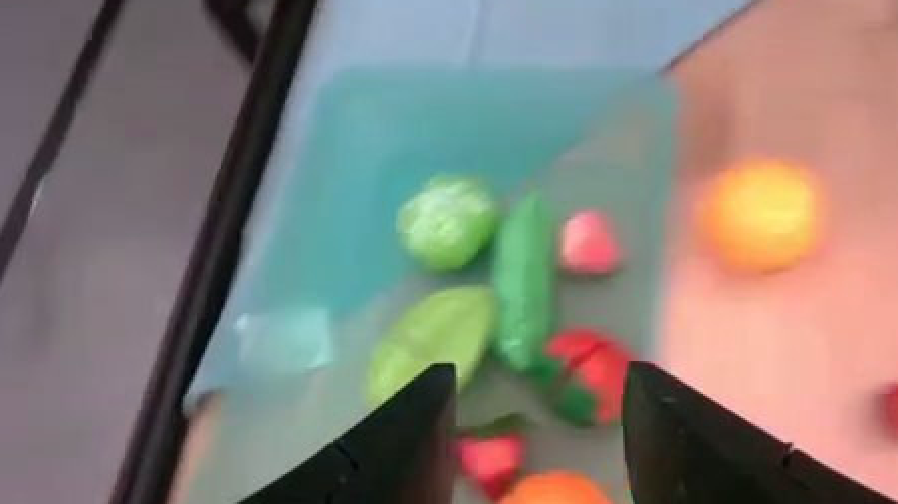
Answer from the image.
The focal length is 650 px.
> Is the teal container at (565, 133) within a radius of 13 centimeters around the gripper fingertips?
no
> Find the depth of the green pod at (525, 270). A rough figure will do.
32 centimeters
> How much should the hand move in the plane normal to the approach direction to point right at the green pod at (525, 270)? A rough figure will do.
1 centimeter to the right, then 5 centimeters down
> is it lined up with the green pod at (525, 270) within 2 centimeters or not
no
